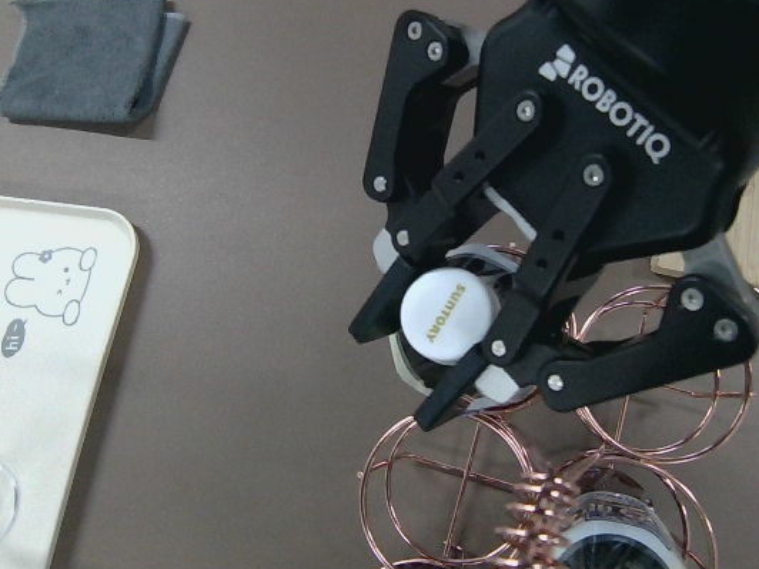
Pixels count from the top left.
### Work out how far the white cap is from the camera's viewpoint. I need it in cm. Reply in plain English.
I'd estimate 20.9 centimetres.

### is the white cap over 1.6 centimetres wide
Return a boolean.
True

